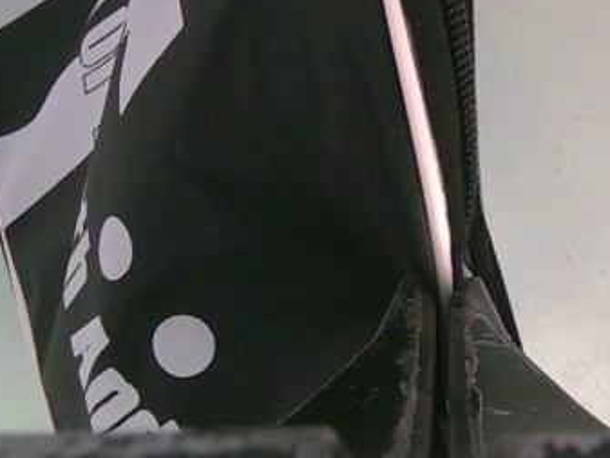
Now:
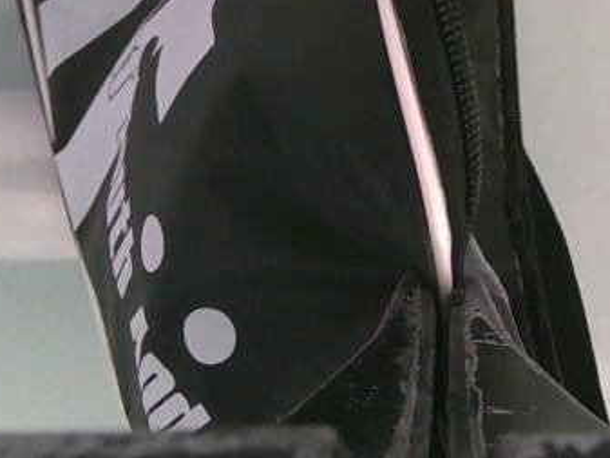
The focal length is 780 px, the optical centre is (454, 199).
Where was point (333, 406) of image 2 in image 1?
on the gripper
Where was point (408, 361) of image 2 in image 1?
on the gripper
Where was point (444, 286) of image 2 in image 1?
on the gripper
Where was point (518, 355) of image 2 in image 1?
on the gripper
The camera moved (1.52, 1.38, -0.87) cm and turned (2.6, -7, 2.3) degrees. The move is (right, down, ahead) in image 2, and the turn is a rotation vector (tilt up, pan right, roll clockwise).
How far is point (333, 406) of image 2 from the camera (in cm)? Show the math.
In image 1: it moves with the camera, so can't triangulate
Depth by eye ≈ 8.5 cm
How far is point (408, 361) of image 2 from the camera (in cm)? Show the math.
In image 1: it moves with the camera, so can't triangulate
Depth by eye ≈ 9.9 cm
